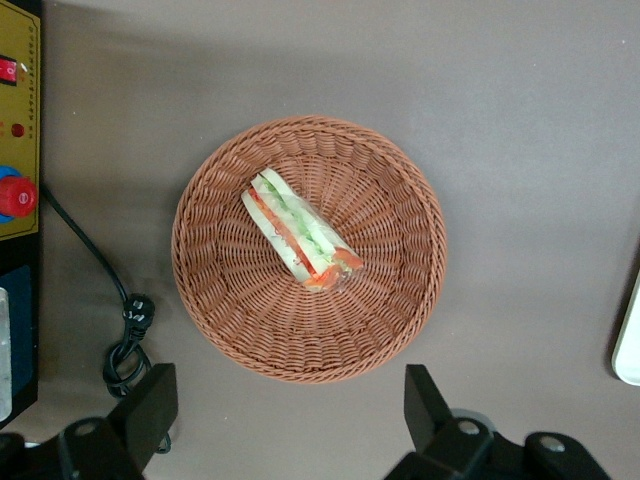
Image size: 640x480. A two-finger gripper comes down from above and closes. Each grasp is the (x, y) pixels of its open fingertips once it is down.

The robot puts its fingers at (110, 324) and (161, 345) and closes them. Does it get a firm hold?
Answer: Yes

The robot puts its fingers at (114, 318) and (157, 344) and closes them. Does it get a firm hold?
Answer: Yes

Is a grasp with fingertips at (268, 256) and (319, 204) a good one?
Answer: Yes

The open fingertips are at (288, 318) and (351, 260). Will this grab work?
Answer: No

